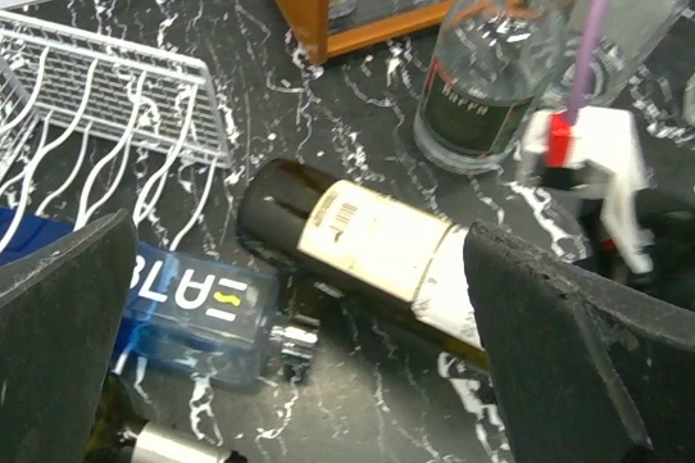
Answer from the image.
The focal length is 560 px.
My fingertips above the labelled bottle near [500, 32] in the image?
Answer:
No.
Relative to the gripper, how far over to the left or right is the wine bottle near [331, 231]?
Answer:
0.019 meters to the right or so.
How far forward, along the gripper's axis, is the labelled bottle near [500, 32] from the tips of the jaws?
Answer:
0.233 meters in the pointing direction.
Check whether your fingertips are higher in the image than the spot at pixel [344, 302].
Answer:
Yes.
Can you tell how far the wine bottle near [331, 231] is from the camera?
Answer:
The camera is 0.344 meters from the wine bottle near [331, 231].
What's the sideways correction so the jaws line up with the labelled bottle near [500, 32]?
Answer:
0.139 meters to the right or so.
